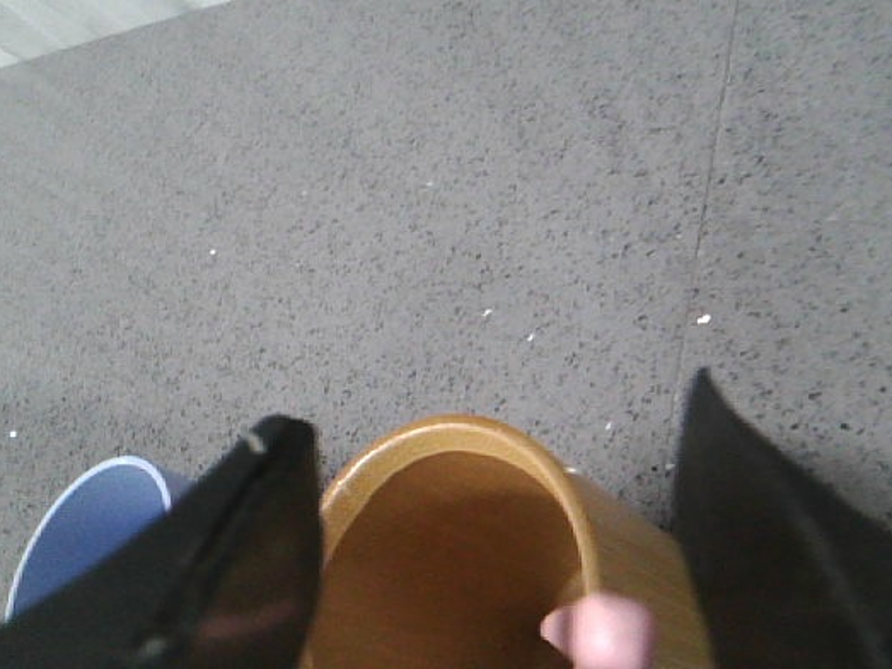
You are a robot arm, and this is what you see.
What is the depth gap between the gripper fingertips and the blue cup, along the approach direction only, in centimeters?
16.1

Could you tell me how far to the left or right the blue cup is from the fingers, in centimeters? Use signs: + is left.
13.4

